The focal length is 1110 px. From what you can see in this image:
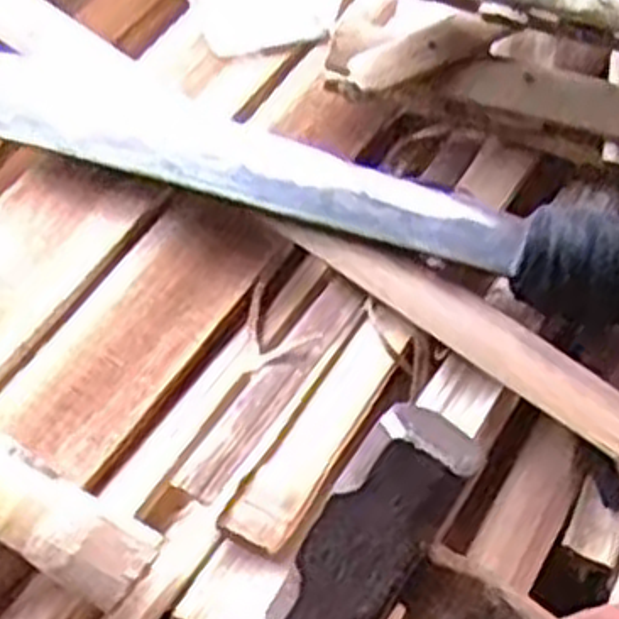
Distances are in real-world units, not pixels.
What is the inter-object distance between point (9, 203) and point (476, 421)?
0.205m

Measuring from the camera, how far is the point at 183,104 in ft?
1.646

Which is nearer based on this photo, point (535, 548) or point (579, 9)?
point (535, 548)

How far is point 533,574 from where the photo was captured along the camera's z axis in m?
0.425

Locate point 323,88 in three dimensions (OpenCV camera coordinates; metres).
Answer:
(0.008, -0.097, 0.524)

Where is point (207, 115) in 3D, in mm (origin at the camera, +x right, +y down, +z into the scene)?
(-41, -79, 498)

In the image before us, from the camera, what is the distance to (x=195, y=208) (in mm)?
484

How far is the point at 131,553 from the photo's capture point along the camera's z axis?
0.381 meters

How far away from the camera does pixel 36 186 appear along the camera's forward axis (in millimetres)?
483

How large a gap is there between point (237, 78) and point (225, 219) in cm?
6.9

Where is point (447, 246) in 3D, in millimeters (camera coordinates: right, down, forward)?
(56, -25, 453)

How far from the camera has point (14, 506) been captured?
1.266 feet

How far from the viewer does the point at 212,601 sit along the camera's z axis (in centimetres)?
39.8

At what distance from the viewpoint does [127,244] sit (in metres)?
0.478

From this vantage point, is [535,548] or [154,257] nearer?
[535,548]

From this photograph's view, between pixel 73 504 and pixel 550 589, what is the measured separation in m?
0.194

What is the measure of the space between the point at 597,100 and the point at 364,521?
267 millimetres

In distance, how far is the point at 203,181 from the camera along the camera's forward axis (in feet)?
1.538

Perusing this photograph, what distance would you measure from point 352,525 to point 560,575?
178 mm

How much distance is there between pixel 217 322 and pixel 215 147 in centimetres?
7.5
